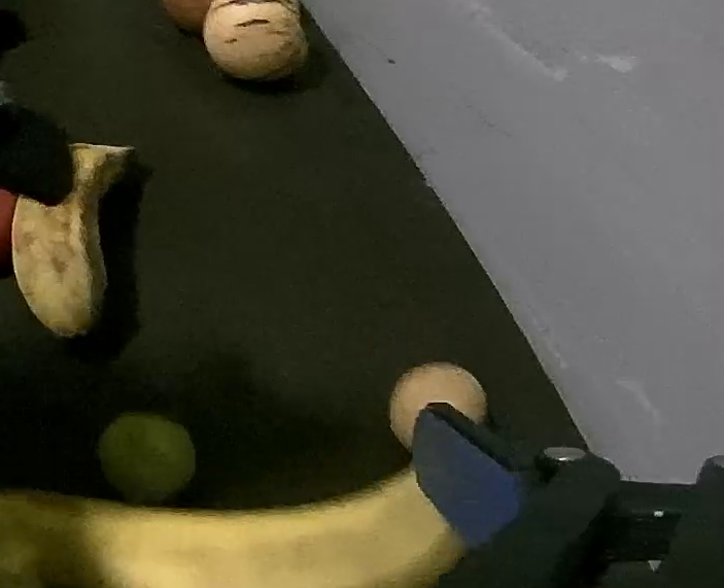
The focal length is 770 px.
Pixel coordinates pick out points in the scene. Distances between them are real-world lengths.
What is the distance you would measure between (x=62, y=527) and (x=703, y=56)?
184 mm

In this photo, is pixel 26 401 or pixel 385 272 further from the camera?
pixel 385 272

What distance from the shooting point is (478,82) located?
274 millimetres

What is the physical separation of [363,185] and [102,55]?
17.6cm

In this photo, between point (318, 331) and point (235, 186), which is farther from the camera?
point (235, 186)

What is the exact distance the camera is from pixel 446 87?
11.76 inches

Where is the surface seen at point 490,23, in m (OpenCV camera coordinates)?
(0.048, -0.092, 0.255)

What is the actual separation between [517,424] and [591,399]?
0.99 inches

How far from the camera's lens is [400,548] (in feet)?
0.561

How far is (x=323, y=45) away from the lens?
0.412 m

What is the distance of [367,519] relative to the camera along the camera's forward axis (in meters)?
0.173

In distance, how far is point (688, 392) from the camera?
0.192 m

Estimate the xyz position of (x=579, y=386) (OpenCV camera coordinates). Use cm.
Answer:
(7.1, 3.0, 24.2)

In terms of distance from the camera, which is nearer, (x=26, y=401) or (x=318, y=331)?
(x=26, y=401)

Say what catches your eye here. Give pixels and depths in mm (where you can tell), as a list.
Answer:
- yellow banana (203, 555): 160 mm
- small tan fruit (437, 395)

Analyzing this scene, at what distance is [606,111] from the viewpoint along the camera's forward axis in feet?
0.677

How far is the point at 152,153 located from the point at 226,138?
0.034 m

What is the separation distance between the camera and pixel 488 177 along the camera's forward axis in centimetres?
28.0
